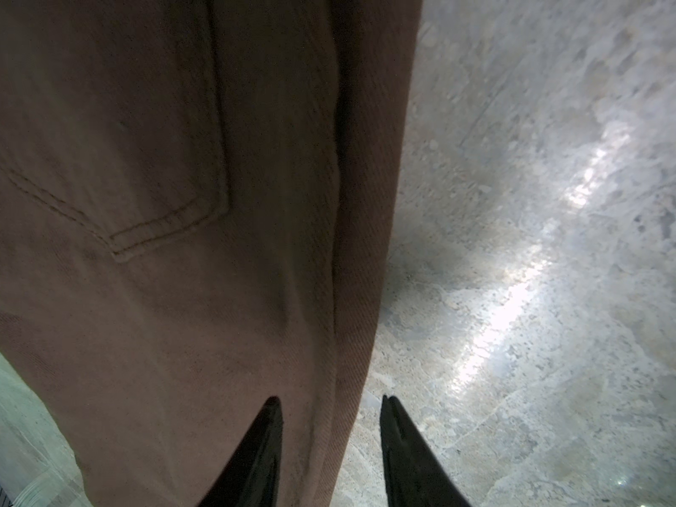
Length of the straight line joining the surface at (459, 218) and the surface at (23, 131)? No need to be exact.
About 15 centimetres
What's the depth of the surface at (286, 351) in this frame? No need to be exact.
About 12 centimetres
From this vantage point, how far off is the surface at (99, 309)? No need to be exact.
About 14 centimetres
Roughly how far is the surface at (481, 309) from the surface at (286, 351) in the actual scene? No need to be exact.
About 8 centimetres
